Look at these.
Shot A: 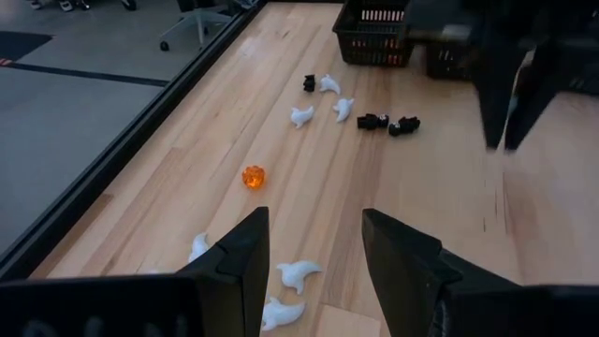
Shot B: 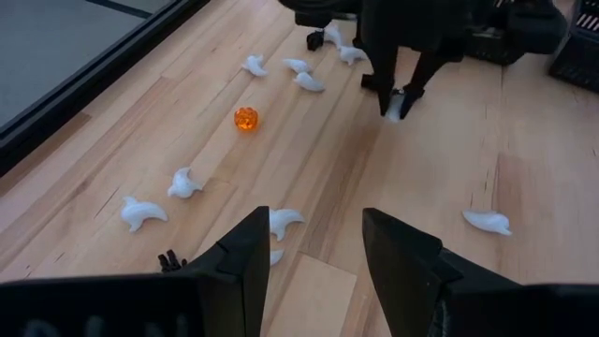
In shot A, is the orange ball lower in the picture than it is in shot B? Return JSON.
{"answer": "yes"}
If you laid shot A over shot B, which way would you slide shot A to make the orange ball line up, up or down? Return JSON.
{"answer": "up"}
